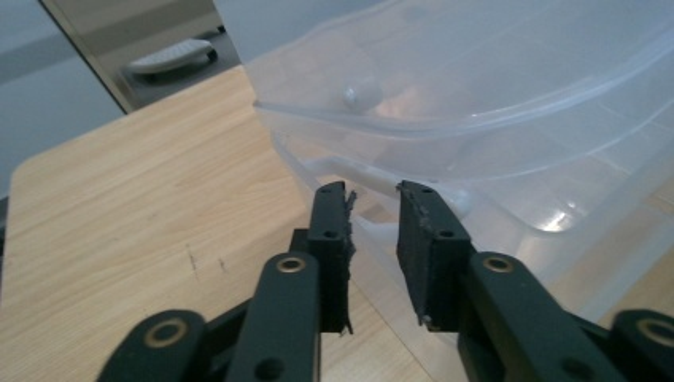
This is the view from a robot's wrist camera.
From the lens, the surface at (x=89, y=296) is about 0.28 meters away.
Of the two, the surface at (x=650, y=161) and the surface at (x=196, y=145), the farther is the surface at (x=196, y=145).
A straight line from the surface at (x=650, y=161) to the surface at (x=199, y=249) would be 0.38 meters long.
